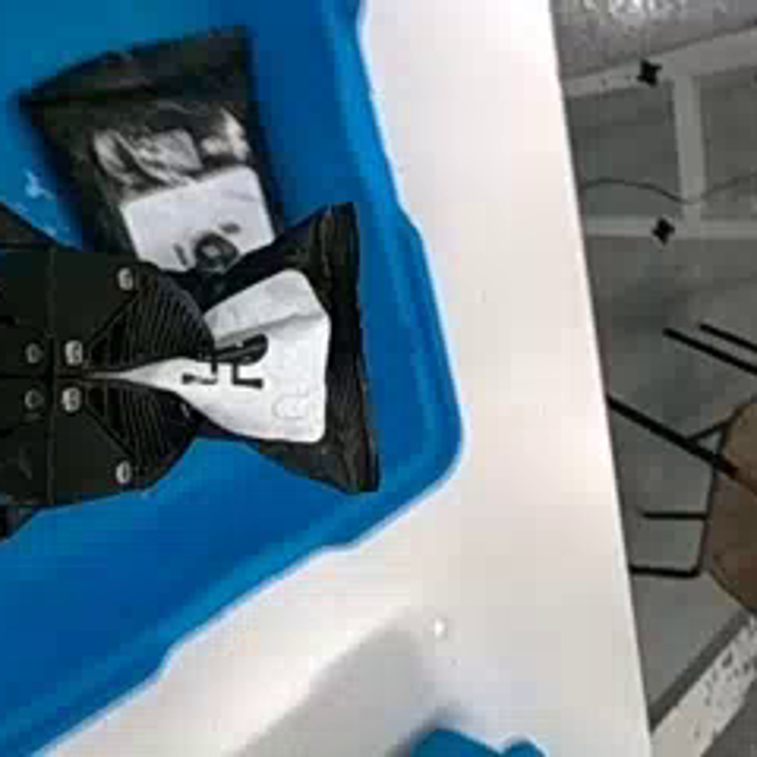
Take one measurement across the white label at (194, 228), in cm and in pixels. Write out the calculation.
Physical size ≈ 5.6 cm
Opposite edges: (136, 247), (266, 206)
Size in pixels = √((266 − 136)² + (247 − 206)²) = 136 px
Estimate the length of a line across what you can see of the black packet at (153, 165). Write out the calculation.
Physical size ≈ 7.6 cm
Opposite edges: (70, 182), (262, 143)
Size in pixels = √((262 − 70)² + (182 − 143)²) = 196 px
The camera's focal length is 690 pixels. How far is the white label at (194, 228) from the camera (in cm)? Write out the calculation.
Depth = focal length × physical size / size in pixels = 690 × 5.6 / 136 = 28.4 cm
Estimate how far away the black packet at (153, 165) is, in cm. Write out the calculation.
Depth = focal length × physical size / size in pixels = 690 × 7.6 / 196 = 26.8 cm
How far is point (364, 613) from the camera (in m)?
0.417
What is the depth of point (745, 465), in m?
1.451
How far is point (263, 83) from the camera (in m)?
0.290
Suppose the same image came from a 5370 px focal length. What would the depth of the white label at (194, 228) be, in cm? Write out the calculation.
Depth = focal length × physical size / size in pixels = 5370 × 5.6 / 136 = 221.1 cm
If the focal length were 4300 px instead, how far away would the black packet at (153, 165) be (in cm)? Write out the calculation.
Depth = focal length × physical size / size in pixels = 4300 × 7.6 / 196 = 166.7 cm
